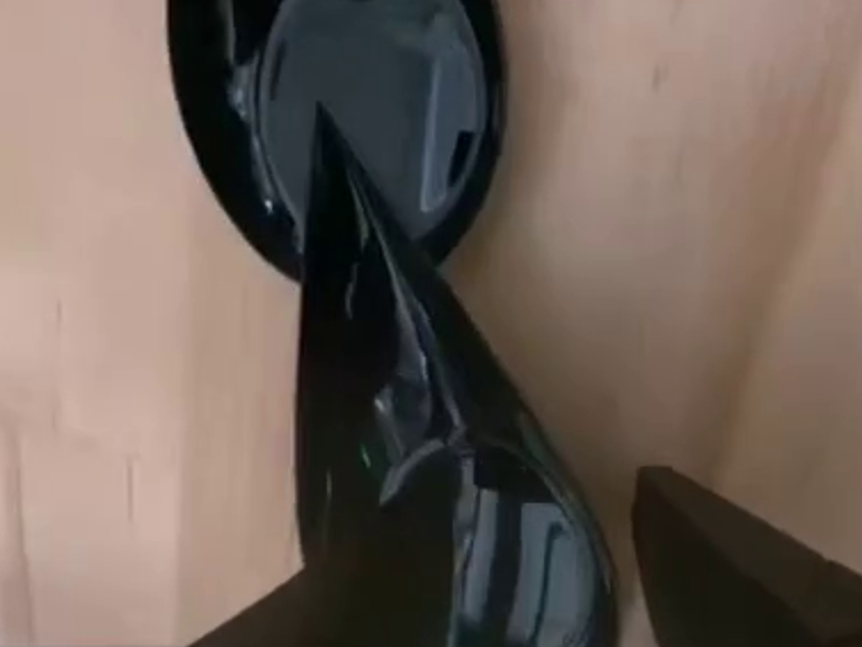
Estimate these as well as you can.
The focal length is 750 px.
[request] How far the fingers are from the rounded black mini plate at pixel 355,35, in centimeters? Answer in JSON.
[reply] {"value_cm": 6.7}
